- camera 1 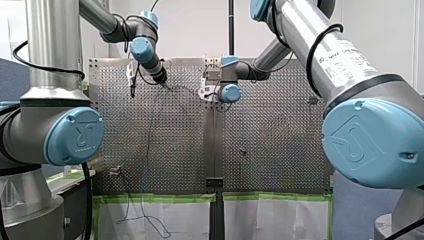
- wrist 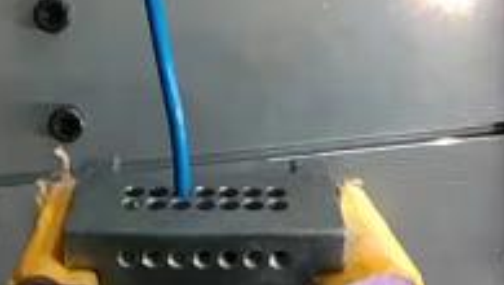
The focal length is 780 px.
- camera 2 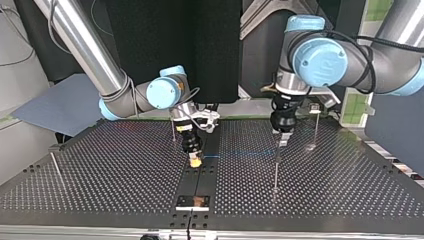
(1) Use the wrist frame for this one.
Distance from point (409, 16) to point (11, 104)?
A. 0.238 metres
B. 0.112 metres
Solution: B. 0.112 metres
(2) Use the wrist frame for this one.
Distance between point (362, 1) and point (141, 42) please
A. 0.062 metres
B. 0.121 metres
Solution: A. 0.062 metres
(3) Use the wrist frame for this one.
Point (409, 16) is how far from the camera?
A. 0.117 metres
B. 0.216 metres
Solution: B. 0.216 metres
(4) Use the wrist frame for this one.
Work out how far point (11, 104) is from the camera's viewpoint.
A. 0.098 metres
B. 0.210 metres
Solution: B. 0.210 metres
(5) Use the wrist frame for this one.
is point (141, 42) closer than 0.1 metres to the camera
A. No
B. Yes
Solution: A. No
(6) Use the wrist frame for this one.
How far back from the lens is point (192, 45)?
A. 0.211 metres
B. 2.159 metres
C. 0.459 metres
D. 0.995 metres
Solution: A. 0.211 metres
